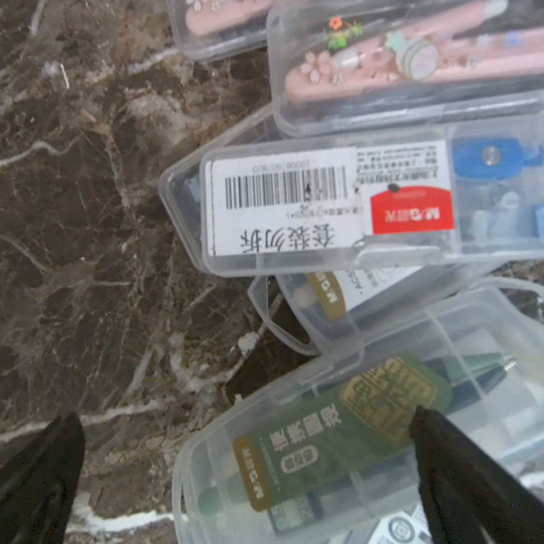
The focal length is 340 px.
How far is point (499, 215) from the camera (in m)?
0.103
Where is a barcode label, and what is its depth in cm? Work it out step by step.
Pixel: (320, 183)
Edge pixels: (225, 193), (347, 182)
Apparent span = sqrt((347 - 225)^2 + (193 - 182)^2) = 122 px
True span: about 3.9 cm
Distance from the camera = focal length * true span / apparent span = 340 * 3.9 / 122 = 10.9 cm
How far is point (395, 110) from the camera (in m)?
0.111
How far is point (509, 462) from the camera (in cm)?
10.2
